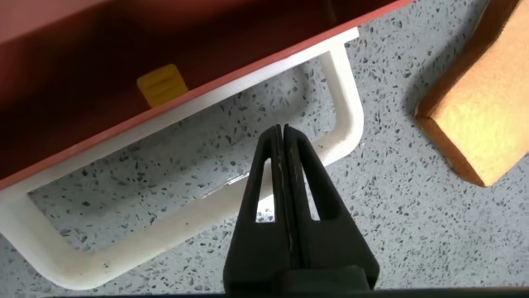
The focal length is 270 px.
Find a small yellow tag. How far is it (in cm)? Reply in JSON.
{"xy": [160, 85], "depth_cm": 11.2}
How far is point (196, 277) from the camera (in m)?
0.165
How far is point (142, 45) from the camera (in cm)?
12.3
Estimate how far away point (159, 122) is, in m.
0.109
